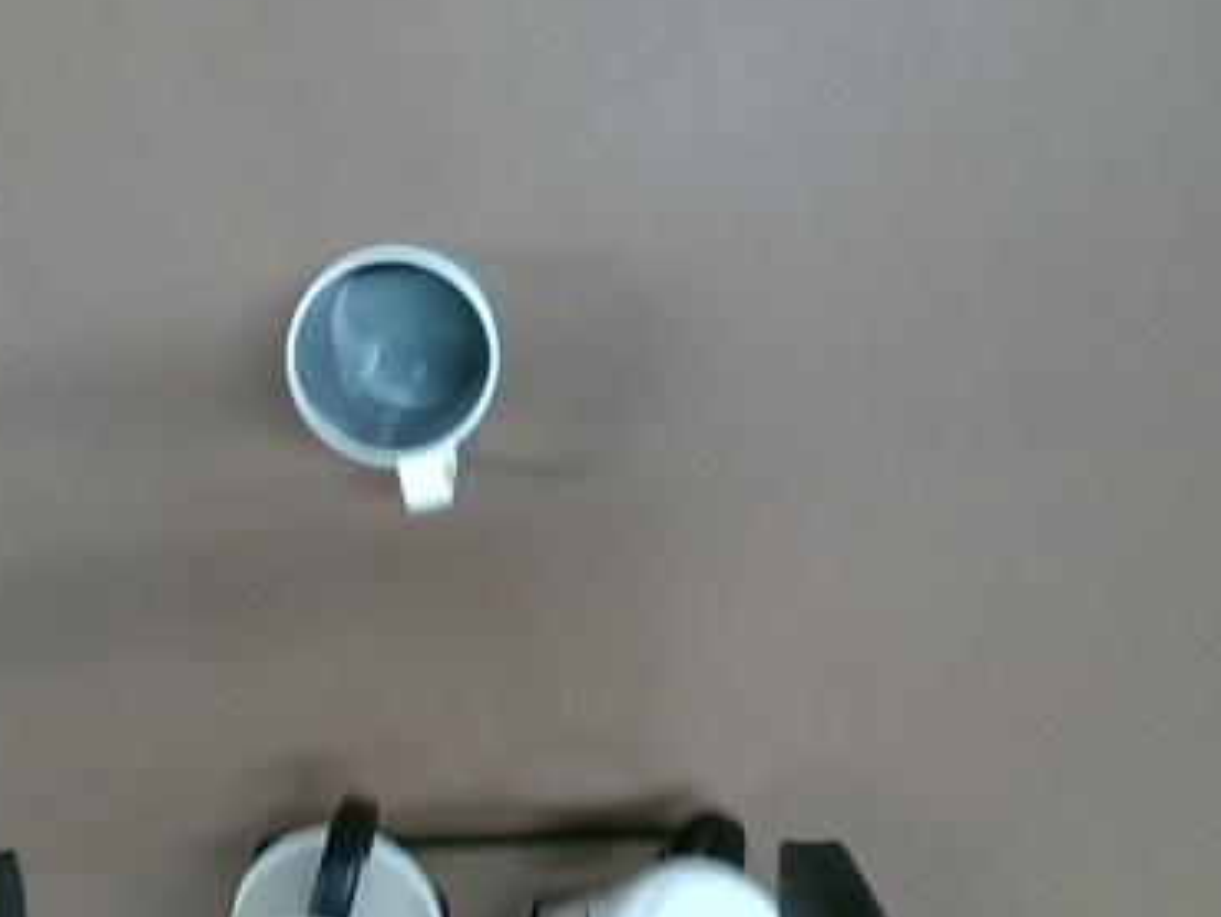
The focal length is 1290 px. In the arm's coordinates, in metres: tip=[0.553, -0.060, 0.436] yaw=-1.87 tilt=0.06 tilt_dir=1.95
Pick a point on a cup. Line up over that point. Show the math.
Cup: pixel (395, 345)
Going straight down, the gripper lands at: (502, 386)
Offset right in the image ≈ -0.047 m
Offset up in the image ≈ 0.020 m
Image right, in the arm's axes = (cos(yaw), sin(yaw)) = (cos(-1.87), sin(-1.87)) = (-0.295, -0.956)
Image up, in the arm's axes = (-sin(yaw), cos(yaw)) = (0.956, -0.295)
Move = offset right × image right + offset up × image up = -0.047 × (-0.295, -0.956) + 0.020 × (0.956, -0.295) = (0.033, 0.039) m
New position = tip + move = (0.553, -0.060) + (0.033, 0.039) = (0.586, -0.021) m
Length of the move = √(0.033² + 0.039²) = 0.051 m
Already lined up (within 0.02 m)? 0.051 ≥ 0.02, so no
